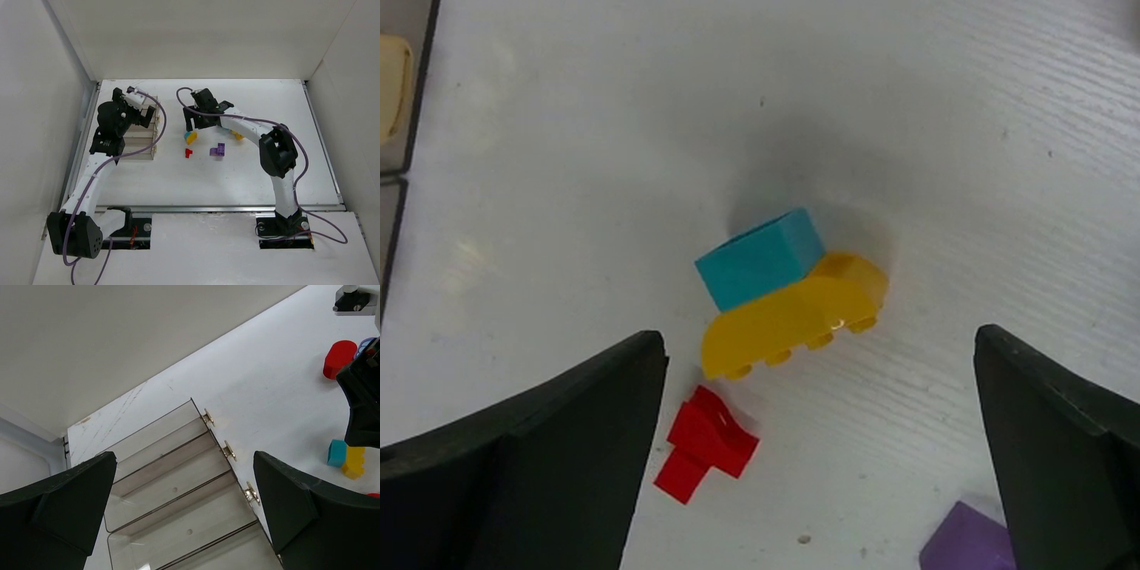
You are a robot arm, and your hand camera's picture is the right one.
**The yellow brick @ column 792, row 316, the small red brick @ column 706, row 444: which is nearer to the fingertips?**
the yellow brick

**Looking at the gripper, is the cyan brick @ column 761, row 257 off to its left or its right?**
left

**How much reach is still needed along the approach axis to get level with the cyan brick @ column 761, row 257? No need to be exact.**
roughly 42 mm

